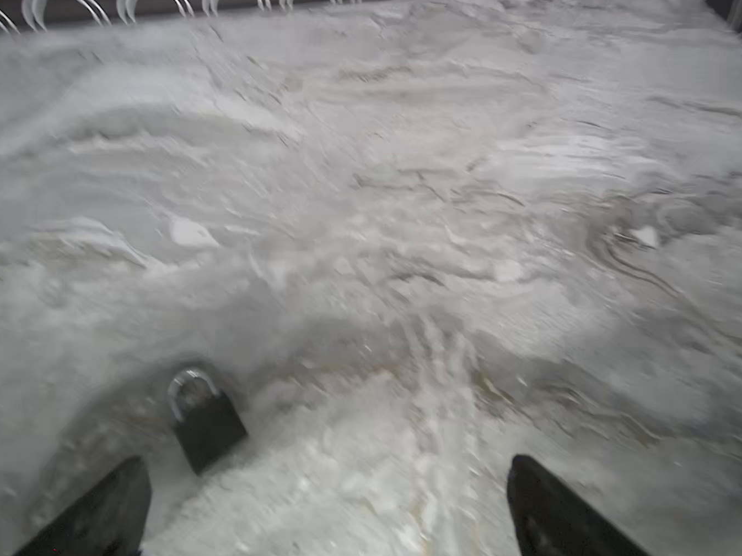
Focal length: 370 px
The span of the dark padlock along its longest direction is 5.4 cm.
